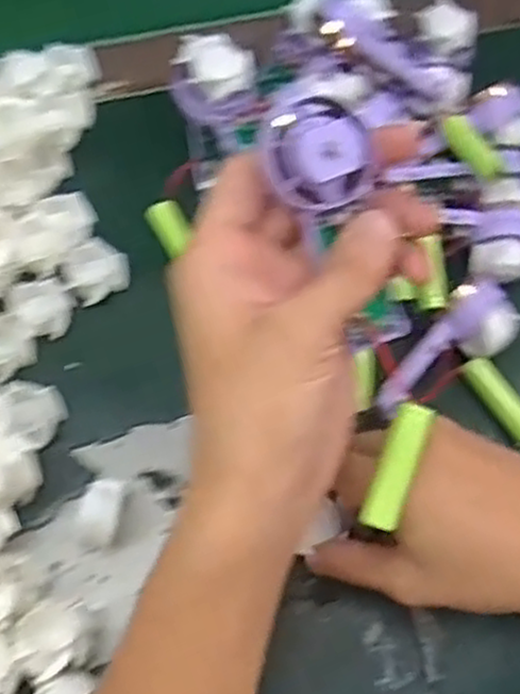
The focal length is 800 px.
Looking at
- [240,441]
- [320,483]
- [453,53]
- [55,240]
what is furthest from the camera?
[453,53]

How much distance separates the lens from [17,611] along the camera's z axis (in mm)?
358

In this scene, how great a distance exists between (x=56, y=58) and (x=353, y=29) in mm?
178

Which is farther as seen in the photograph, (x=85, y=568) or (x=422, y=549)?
(x=85, y=568)

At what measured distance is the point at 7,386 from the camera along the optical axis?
410mm

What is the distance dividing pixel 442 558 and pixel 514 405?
117 mm

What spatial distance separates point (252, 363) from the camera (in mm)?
255

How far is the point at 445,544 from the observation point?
324 millimetres

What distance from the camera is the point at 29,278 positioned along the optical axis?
0.439m

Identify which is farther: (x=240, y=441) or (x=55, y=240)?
(x=55, y=240)

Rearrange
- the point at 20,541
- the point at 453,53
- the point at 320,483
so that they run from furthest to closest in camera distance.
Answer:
the point at 453,53, the point at 20,541, the point at 320,483

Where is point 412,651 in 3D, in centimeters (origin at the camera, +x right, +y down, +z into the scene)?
(7.2, 14.4, 36.9)

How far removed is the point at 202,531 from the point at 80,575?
5.87 inches

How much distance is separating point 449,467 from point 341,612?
0.105 metres

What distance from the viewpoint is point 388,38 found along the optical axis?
452 millimetres

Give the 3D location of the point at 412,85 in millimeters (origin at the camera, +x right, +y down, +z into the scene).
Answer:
(82, -140, 436)

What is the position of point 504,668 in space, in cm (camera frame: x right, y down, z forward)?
(11.4, 15.0, 36.1)

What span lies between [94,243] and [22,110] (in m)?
0.078

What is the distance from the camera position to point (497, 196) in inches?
17.16

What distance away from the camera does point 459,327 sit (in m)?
0.411

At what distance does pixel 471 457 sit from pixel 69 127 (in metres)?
0.291

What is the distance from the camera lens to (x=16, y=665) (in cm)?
34.6

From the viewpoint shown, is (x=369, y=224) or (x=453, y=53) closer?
(x=369, y=224)
